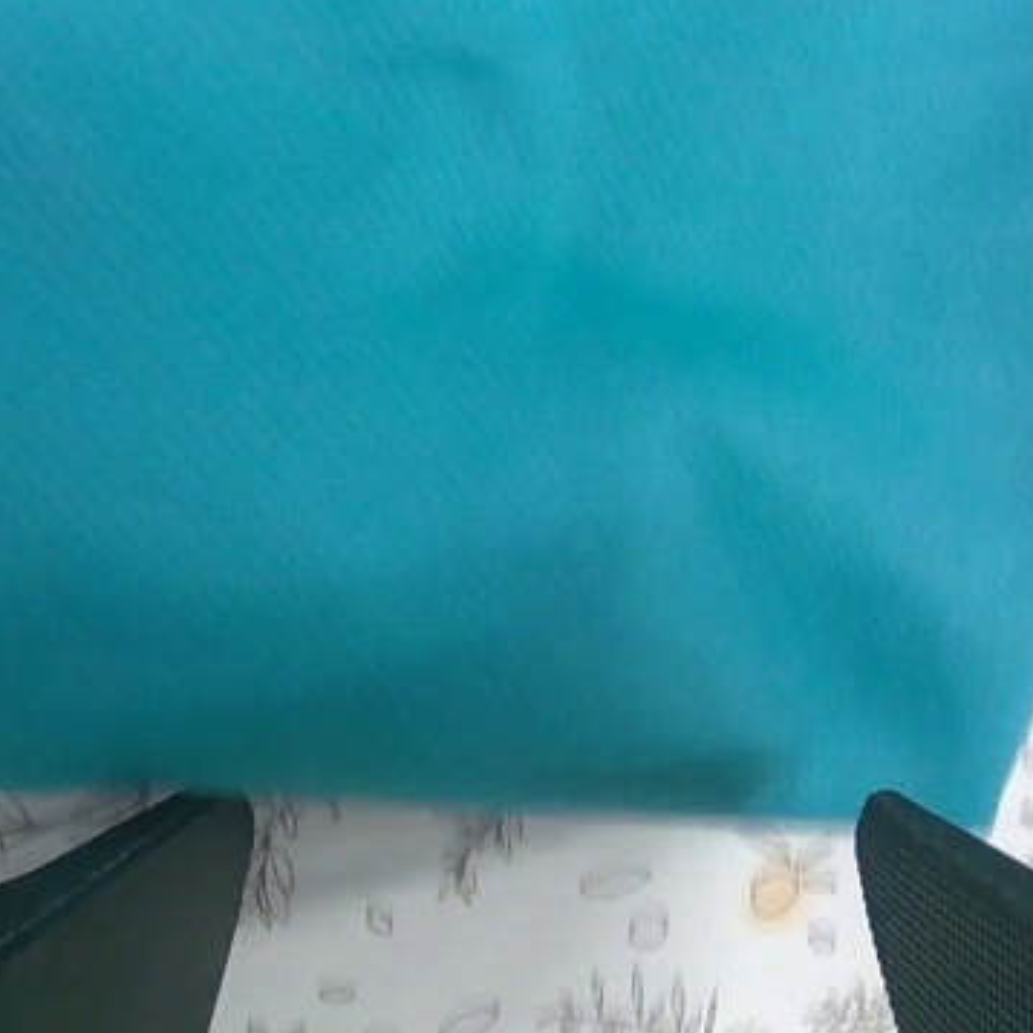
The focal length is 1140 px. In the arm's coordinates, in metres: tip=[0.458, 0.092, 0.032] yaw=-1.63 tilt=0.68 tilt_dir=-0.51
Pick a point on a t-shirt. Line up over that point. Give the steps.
T-shirt: at (434, 347)
Going straight down, the gripper lands at: (507, 767)
Offset right in the image ≈ -0.009 m
Offset up in the image ≈ 0.059 m
Image right, in the arm's axes = (cos(yaw), sin(yaw)) = (cos(-1.63), sin(-1.63)) = (-0.059, -0.998)
Image up, in the arm's axes = (-sin(yaw), cos(yaw)) = (0.998, -0.059)
Move = offset right × image right + offset up × image up = -0.009 × (-0.059, -0.998) + 0.059 × (0.998, -0.059) = (0.059, 0.006) m
Target = tip + move = (0.458, 0.092) + (0.059, 0.006) = (0.517, 0.098) m
Distance to move = √(0.059² + 0.006²) = 0.059 m
Lined up before moving (within 0.02 m)? 0.059 ≥ 0.02, so no
